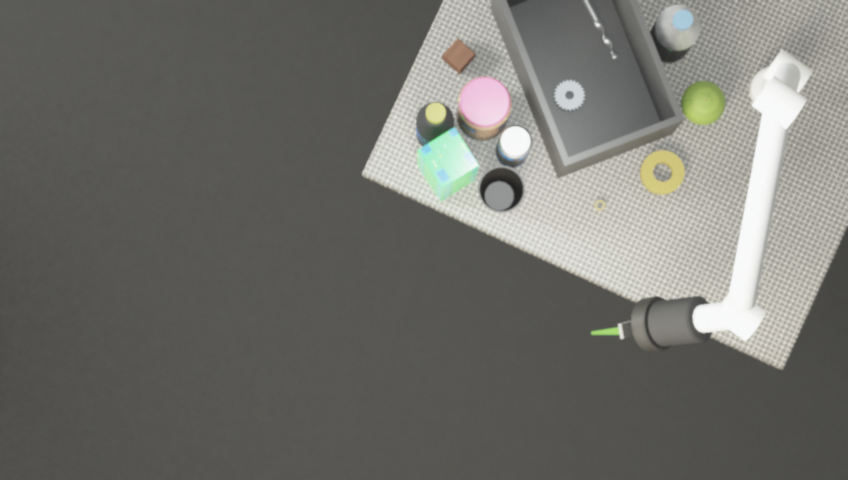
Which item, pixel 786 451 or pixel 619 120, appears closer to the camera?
pixel 619 120

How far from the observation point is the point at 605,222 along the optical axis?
356.9 cm

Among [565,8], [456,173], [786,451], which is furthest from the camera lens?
[786,451]

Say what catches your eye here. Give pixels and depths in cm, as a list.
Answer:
- cup (501, 189): 356.9 cm
- gear (571, 89): 356.7 cm

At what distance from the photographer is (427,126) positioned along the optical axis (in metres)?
3.409

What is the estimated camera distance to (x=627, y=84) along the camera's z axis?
358.6 cm

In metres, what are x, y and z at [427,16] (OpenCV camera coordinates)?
(0.007, -0.442, 4.357)

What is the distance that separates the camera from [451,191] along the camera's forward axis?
3508 millimetres

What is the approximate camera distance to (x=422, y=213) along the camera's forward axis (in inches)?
170.21

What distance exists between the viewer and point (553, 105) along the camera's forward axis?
3582mm

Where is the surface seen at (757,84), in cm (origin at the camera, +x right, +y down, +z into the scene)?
(53.8, -25.1, 355.4)

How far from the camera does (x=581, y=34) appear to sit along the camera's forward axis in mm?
3593

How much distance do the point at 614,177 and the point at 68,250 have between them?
1.253m

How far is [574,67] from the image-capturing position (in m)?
3.588

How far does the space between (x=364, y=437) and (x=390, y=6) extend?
2.790ft

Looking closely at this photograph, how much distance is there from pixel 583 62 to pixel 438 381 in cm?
93.3

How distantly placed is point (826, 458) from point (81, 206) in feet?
5.036

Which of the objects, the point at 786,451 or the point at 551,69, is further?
the point at 786,451
